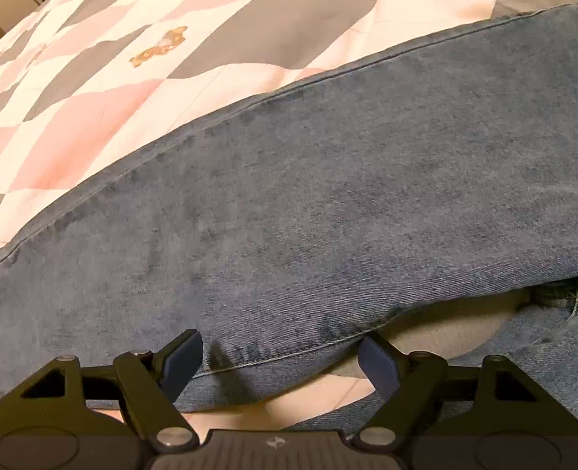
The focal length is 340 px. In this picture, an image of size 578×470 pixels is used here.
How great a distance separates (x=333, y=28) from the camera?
0.913ft

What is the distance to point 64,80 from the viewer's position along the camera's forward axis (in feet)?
1.195

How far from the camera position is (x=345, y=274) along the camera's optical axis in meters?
0.147

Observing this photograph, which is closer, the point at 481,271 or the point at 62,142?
the point at 481,271

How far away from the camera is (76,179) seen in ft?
0.920

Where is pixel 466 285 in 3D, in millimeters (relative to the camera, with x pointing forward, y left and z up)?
(126, -73, -19)

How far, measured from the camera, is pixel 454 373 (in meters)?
0.083

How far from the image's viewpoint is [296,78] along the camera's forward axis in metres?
0.265

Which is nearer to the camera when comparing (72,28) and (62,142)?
(62,142)

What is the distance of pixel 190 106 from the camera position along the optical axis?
0.901 feet

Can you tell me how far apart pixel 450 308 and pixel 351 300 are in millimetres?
49

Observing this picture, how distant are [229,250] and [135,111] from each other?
0.209 metres

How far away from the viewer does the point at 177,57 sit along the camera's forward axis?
30.8 cm

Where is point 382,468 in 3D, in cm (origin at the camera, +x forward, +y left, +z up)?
(4.7, -1.6, -3.9)

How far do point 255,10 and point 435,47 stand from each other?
0.198 m

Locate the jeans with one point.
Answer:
[326,205]

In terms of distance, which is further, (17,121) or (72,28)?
(72,28)

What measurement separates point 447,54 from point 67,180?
0.347m
